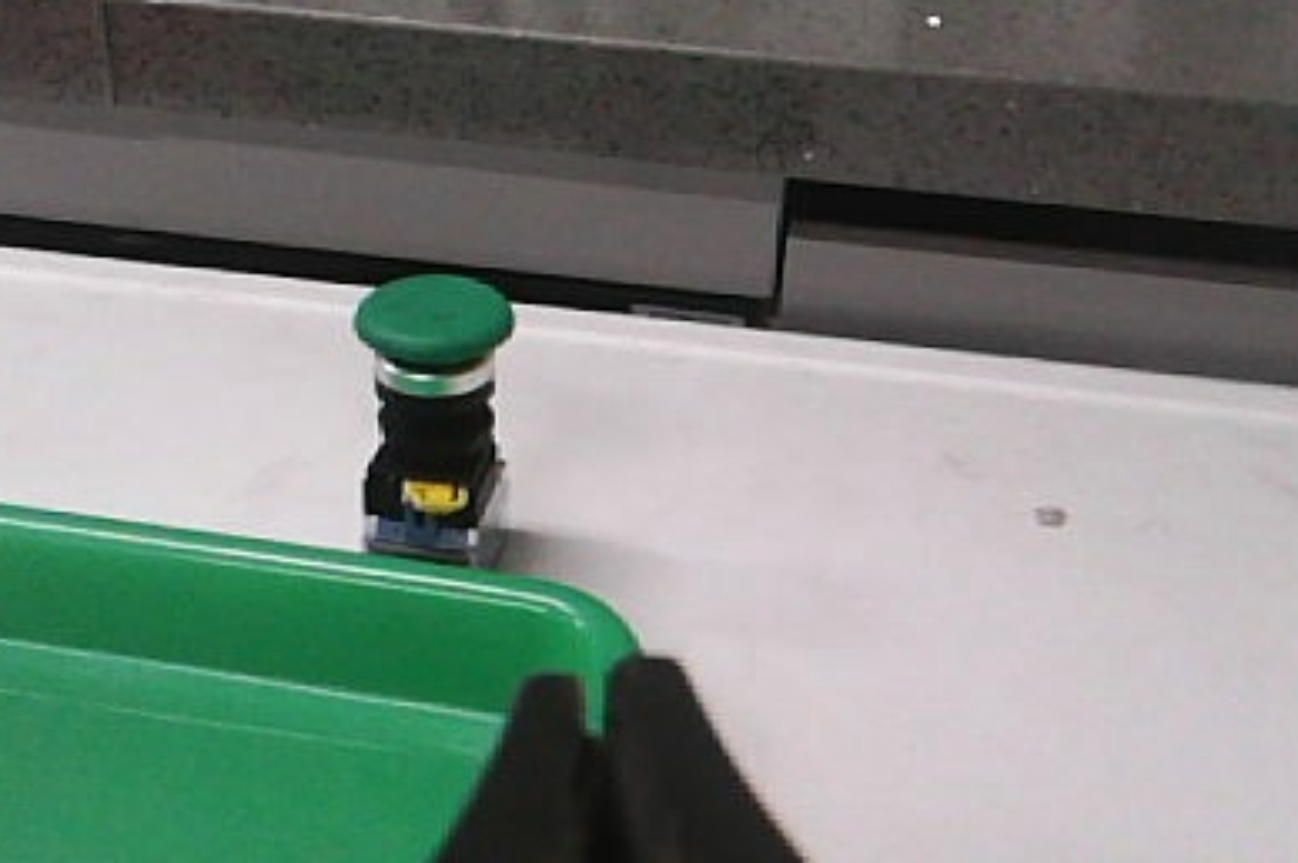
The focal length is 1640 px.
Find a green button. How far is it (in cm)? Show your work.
Location: (436, 322)
Edge pixels: (356, 321), (513, 321)
Size in pixels = 513 - 356 = 157 px
True size: about 3.7 cm
Depth = focal length * true size / size in pixels = 1640 * 3.7 / 157 = 38.6 cm
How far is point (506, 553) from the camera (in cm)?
43.8
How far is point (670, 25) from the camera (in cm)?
52.9
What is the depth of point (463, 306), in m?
0.399
